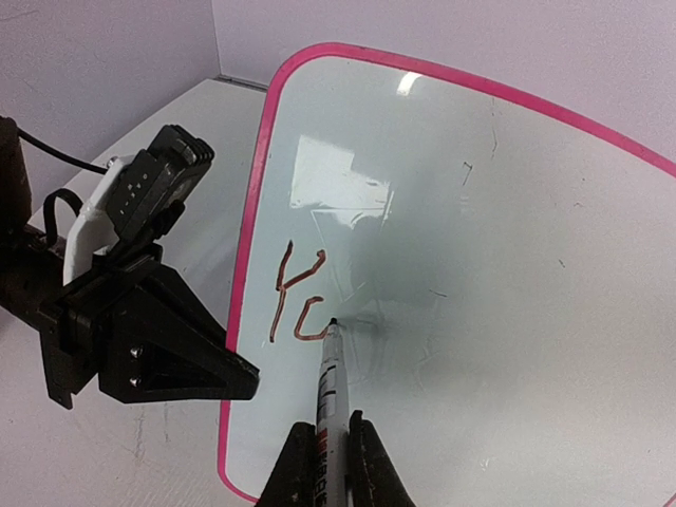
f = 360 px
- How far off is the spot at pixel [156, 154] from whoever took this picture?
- About 134 millimeters.
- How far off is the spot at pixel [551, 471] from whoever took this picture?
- About 159 millimeters.
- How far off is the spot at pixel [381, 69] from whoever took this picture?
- About 123 millimeters.
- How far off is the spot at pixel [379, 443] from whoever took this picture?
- About 82 millimeters.
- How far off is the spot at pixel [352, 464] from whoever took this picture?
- About 76 millimeters.
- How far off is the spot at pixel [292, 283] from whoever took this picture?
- About 158 millimeters.
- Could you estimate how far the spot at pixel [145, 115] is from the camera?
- The spot at pixel [145, 115] sits about 571 millimeters away.
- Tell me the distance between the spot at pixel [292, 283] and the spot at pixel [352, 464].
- That's roughly 93 millimeters.
